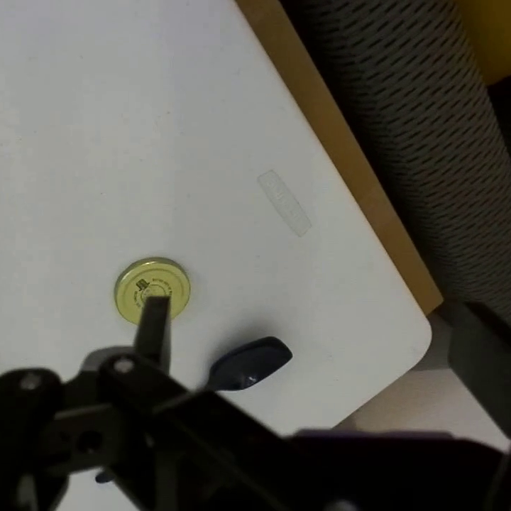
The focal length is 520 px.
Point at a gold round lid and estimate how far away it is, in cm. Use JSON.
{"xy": [155, 277], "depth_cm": 45.2}
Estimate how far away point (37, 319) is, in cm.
44.4
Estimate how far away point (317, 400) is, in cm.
61.3
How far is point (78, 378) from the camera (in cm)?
11.8
